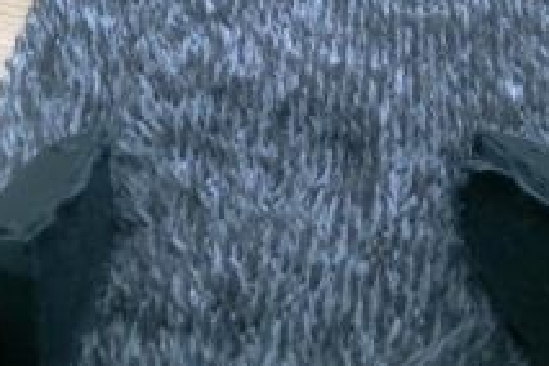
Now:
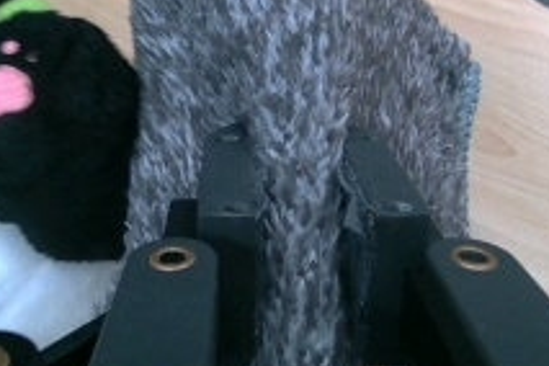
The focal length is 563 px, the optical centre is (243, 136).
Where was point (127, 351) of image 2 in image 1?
on the gripper
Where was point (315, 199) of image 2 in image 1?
moved
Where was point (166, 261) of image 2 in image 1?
on the gripper
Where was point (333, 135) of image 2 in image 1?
moved
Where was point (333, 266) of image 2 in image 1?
moved
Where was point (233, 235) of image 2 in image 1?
on the gripper
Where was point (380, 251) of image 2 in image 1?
on the gripper
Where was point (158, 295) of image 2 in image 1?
on the gripper
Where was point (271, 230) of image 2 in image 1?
moved
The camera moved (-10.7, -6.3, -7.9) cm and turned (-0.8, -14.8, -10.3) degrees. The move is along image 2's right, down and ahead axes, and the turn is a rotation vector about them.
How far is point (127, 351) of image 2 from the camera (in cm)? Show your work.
Same point in image 1: it moves with the camera, so can't triangulate
Depth ≈ 5.5 cm
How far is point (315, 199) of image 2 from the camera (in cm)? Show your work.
Same point in image 1: it moved, so can't triangulate
Depth ≈ 8.3 cm
